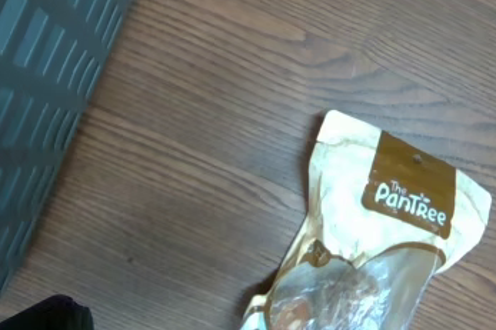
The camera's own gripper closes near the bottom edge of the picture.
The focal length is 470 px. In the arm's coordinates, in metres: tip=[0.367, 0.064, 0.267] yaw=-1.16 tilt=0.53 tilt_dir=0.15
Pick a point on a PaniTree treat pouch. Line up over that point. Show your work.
PaniTree treat pouch: at (399, 209)
Spot straight below the gripper: (254, 220)
Offset right in the image ≈ 0.100 m
Offset up in the image ≈ 0.012 m
Image right, in the arm's axes = (cos(yaw), sin(yaw)) = (cos(-1.16), sin(-1.16)) = (0.399, -0.917)
Image up, in the arm's axes = (-sin(yaw), cos(yaw)) = (0.917, 0.399)
Move = offset right · image right + offset up · image up = 0.100 · (0.399, -0.917) + 0.012 · (0.917, 0.399) = (0.051, -0.087) m
Target = tip + move = (0.367, 0.064) + (0.051, -0.087) = (0.418, -0.023) m
Length of the move = √(0.051² + (-0.087)²) = 0.101 m
Lined up before moving (within 0.02 m)? 0.101 ≥ 0.02, so no
